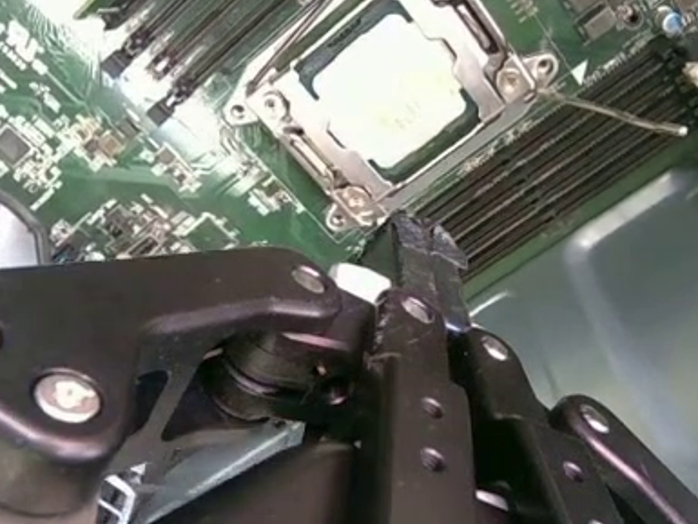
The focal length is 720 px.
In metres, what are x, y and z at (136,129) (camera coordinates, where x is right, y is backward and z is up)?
(-0.077, -0.264, 0.048)

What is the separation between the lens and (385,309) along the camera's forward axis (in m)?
0.118

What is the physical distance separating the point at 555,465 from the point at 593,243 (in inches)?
7.97

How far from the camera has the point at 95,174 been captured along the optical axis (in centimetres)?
27.4

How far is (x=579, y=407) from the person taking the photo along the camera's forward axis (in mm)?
117

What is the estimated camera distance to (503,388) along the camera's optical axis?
0.113 meters

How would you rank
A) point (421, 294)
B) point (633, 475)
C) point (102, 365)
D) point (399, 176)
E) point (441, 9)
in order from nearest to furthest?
1. point (102, 365)
2. point (633, 475)
3. point (421, 294)
4. point (441, 9)
5. point (399, 176)

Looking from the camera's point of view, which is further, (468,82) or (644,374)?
(468,82)

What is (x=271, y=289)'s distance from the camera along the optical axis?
10.6 centimetres

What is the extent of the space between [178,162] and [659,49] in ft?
0.573

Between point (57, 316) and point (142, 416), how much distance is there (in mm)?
20

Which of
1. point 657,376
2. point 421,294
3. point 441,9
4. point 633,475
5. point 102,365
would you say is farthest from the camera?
point 441,9

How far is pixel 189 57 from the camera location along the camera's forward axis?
0.249 meters

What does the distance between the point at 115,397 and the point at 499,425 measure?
55mm

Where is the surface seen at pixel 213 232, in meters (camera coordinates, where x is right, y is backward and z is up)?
(-0.053, -0.286, 0.011)

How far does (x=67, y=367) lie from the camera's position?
7.2cm

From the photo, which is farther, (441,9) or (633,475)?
(441,9)

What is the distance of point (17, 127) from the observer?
26.5 cm

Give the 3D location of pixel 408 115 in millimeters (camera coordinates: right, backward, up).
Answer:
(21, -254, 51)

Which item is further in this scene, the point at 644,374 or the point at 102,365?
the point at 644,374

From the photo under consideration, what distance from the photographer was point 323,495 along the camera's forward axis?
0.078m

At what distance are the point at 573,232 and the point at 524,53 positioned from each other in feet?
0.245
